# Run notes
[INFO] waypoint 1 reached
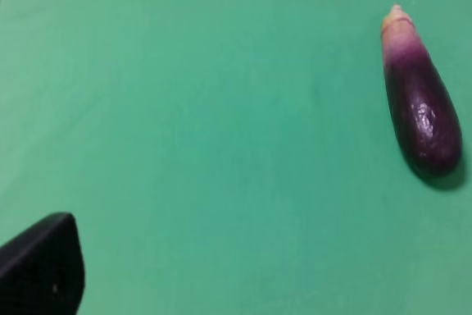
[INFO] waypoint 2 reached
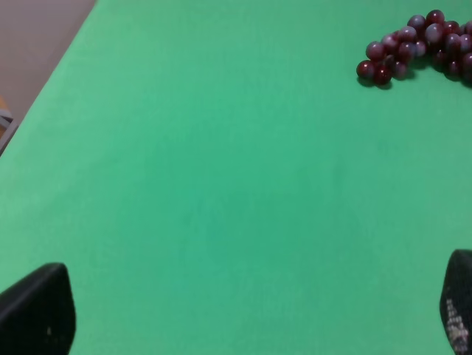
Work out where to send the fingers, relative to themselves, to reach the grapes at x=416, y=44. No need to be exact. 18 centimetres to the right, then 2 centimetres up, then 37 centimetres forward.
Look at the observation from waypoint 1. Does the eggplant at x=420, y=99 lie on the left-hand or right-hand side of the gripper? Right.
